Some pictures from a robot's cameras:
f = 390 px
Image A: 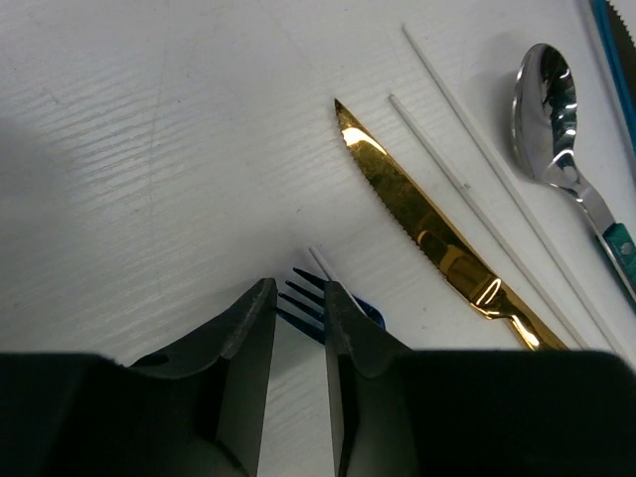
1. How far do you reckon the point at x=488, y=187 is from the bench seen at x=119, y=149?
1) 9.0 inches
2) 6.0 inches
2
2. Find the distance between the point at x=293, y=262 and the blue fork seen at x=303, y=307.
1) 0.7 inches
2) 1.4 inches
1
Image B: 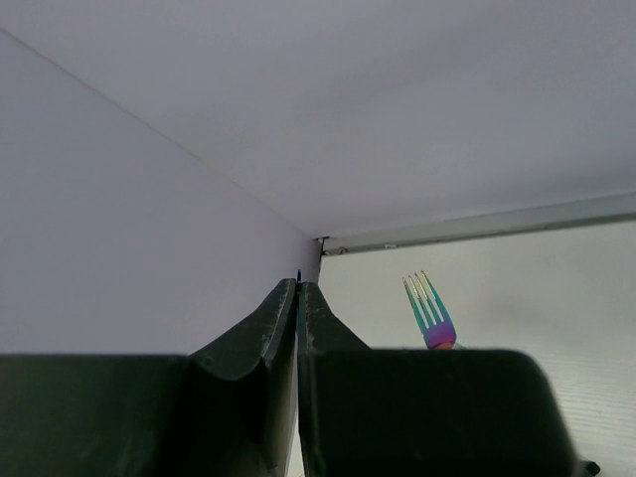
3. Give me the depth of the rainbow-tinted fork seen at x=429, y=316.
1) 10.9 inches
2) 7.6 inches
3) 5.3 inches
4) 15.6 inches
1
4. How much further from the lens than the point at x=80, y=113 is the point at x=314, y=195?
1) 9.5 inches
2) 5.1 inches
2
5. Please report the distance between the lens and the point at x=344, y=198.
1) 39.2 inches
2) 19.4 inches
2
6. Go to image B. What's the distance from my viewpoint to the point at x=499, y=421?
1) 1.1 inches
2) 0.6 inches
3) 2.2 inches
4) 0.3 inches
1
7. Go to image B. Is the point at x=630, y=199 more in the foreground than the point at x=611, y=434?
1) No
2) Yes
1
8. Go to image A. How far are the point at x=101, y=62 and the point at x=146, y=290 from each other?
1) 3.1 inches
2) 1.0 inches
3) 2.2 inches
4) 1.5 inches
1
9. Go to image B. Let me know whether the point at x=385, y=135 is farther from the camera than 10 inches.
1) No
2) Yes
2
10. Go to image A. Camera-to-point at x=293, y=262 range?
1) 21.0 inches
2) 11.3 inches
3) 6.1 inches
3
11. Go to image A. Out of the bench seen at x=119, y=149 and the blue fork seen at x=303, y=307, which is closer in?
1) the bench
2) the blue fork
1
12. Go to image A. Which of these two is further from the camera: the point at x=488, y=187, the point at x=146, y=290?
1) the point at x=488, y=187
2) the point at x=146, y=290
1
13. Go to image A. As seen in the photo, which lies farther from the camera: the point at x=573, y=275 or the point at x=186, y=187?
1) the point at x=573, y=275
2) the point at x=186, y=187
1
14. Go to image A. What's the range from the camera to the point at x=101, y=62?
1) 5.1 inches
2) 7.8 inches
1
